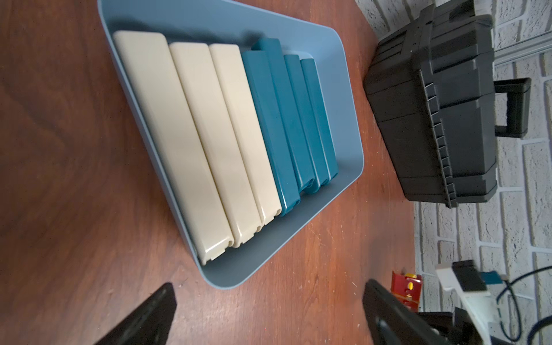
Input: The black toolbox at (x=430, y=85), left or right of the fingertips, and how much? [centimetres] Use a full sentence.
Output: Laterally, the black toolbox at (x=430, y=85) lies away from the gripper tips by 27.6 centimetres right.
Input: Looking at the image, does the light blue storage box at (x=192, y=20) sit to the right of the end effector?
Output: No
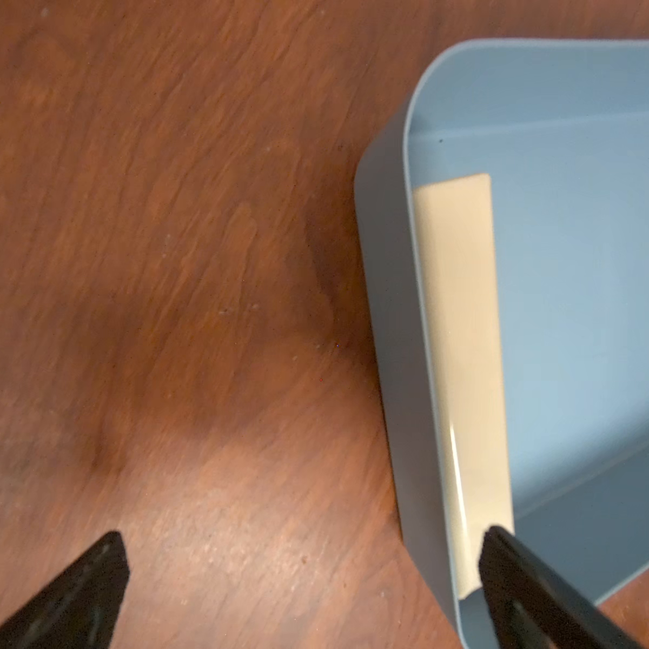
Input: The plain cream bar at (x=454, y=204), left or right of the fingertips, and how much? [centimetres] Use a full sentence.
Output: Laterally, the plain cream bar at (x=454, y=204) lies away from the gripper tips by 4.0 centimetres right.
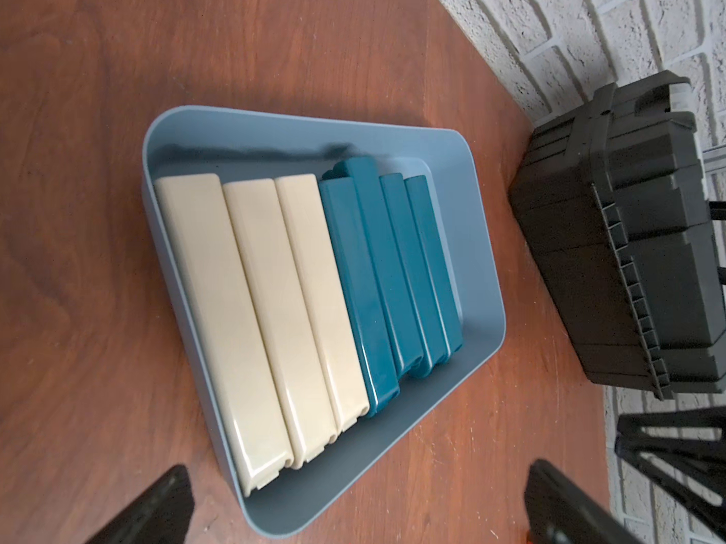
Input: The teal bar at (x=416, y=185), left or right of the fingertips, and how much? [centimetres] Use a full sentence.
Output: Laterally, the teal bar at (x=416, y=185) lies away from the gripper tips by 3.9 centimetres right.
